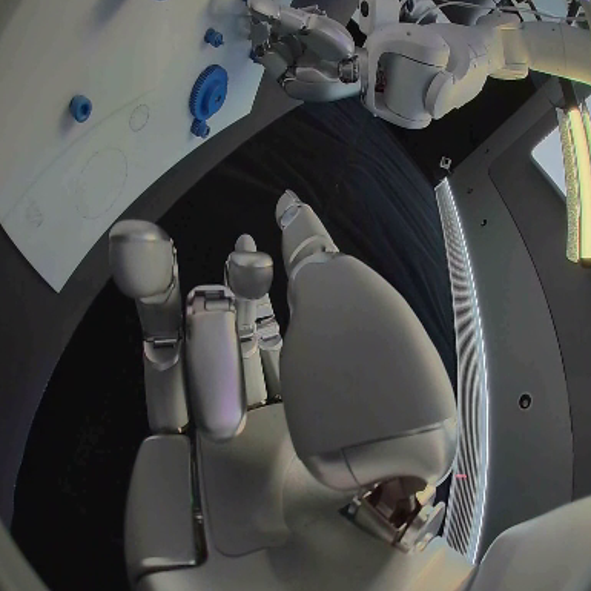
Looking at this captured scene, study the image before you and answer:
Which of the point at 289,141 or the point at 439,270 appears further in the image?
the point at 439,270

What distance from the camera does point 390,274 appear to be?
3.598 feet

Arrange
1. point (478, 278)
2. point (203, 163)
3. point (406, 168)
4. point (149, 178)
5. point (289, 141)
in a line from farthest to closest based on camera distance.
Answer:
point (406, 168) > point (478, 278) > point (289, 141) > point (203, 163) > point (149, 178)

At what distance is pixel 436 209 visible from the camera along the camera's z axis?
2.13 m

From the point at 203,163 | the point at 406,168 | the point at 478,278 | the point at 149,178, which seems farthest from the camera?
the point at 406,168

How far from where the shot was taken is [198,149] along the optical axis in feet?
0.97

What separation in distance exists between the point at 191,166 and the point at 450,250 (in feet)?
7.58

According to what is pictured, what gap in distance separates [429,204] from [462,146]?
3.663 feet

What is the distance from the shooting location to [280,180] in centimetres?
84.6

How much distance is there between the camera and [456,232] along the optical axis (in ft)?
5.88

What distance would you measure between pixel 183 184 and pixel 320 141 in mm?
1049

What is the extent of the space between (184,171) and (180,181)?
18mm

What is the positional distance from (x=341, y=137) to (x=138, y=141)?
147.3cm

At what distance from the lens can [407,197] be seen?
1622 mm

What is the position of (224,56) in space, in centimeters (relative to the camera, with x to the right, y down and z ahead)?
(-9.0, -23.5, 17.9)

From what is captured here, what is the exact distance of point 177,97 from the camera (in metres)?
0.16

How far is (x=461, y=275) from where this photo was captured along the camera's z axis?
153.0 centimetres

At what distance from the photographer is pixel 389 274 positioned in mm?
1087

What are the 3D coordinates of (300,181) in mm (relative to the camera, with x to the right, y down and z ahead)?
(20, -428, 915)

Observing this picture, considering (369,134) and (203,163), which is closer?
(203,163)

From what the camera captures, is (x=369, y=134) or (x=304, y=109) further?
(x=369, y=134)

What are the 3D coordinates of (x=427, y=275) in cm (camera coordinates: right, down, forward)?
(99.9, -11.1, 137.2)

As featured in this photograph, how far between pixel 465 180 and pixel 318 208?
8.269 ft
